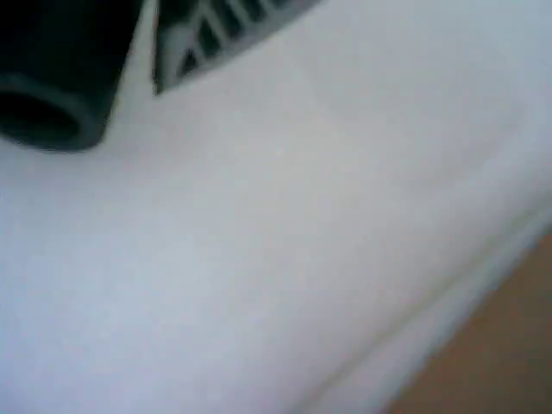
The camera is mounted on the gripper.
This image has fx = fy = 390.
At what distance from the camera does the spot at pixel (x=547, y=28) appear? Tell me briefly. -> Estimated at 0.109 m.
